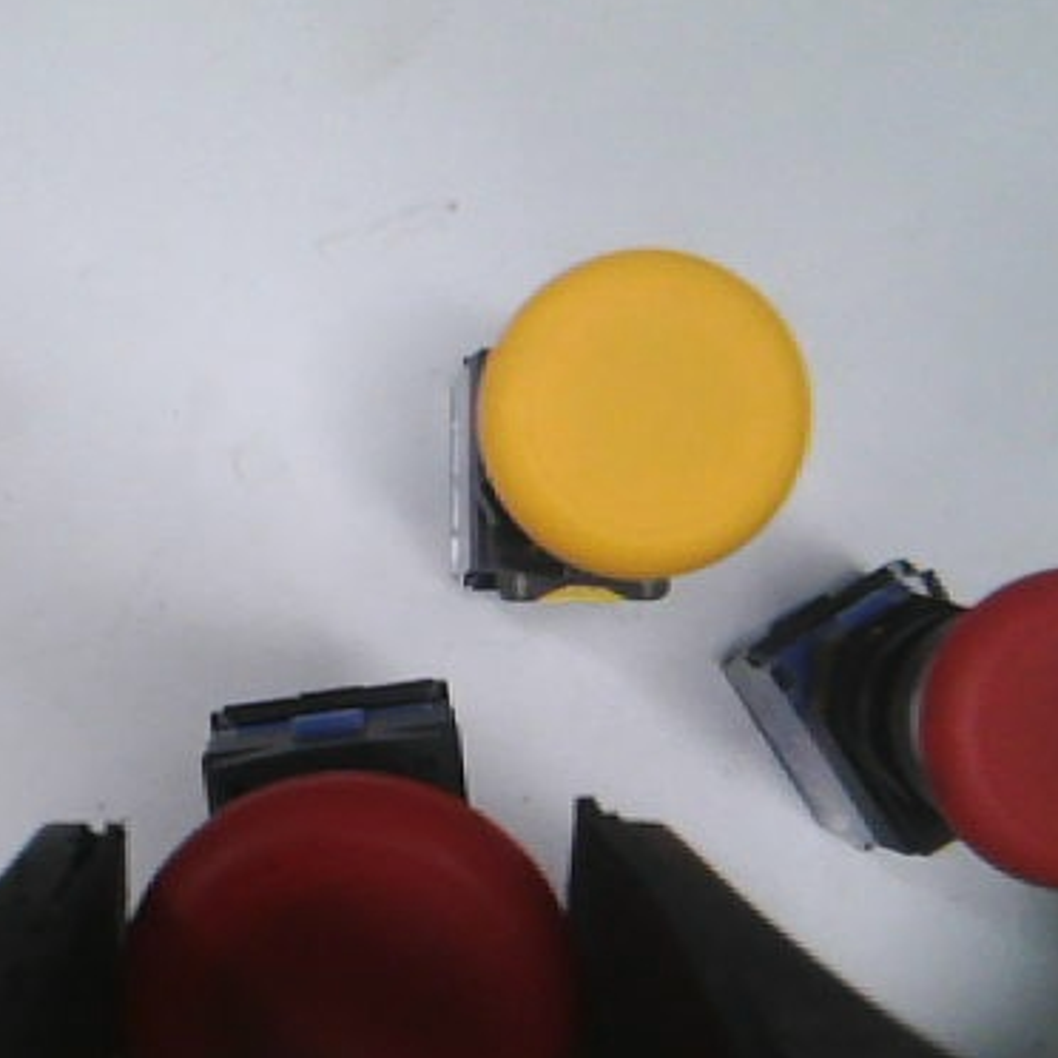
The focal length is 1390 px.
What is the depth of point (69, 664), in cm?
23.1
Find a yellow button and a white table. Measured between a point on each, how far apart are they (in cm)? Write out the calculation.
Yellow button: at (641, 410), depth ≈ 15.9 cm
White table: at (4, 405), depth ≈ 23.1 cm
Offset in the image plane ≈ 9.1 cm
Depth offset = 23.1 - 15.9 = 7.2 cm
Distance = √(offset in the image plane² + depth offset²) = √(9.1² + 7.2²) = 11.6 cm
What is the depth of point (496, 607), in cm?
23.3
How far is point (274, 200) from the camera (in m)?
0.233
